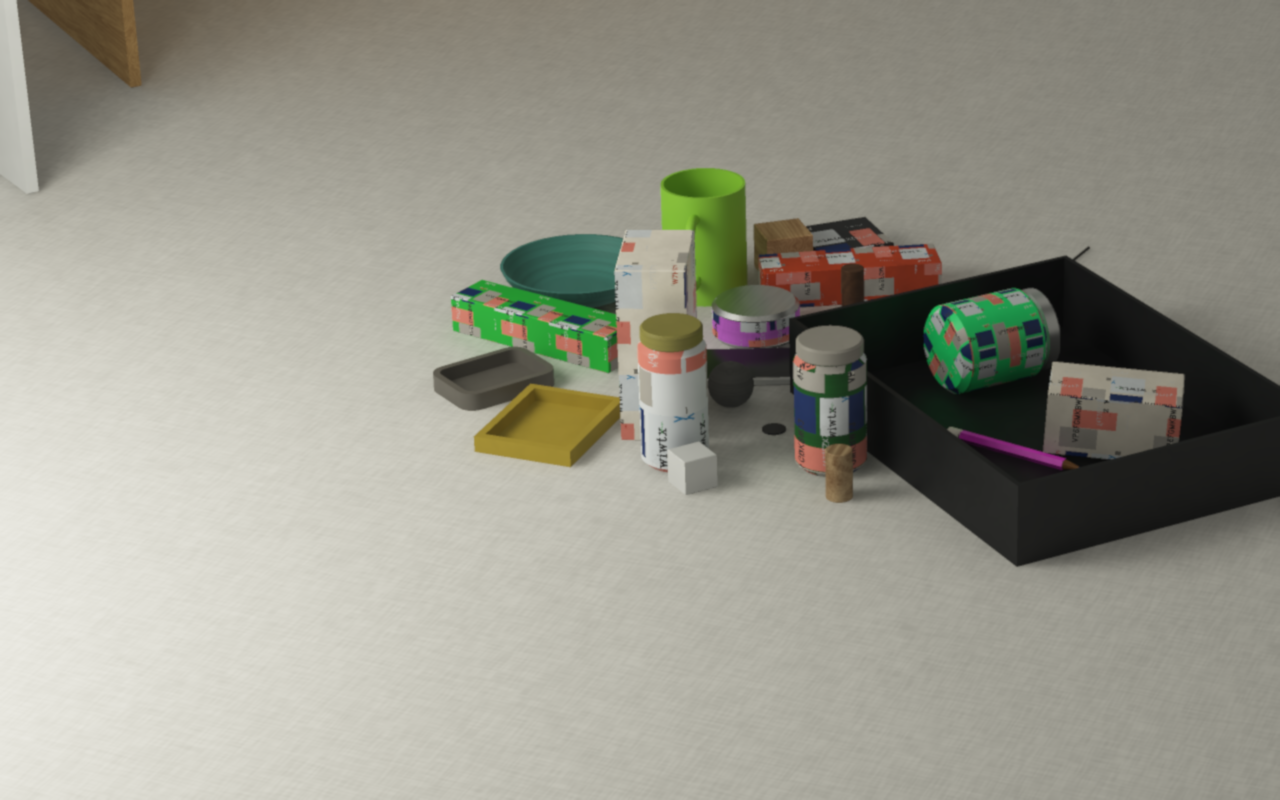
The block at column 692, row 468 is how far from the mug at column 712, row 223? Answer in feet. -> 1.4 ft
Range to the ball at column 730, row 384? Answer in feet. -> 10.0 ft
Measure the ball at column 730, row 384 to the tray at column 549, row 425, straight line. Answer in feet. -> 0.6 ft
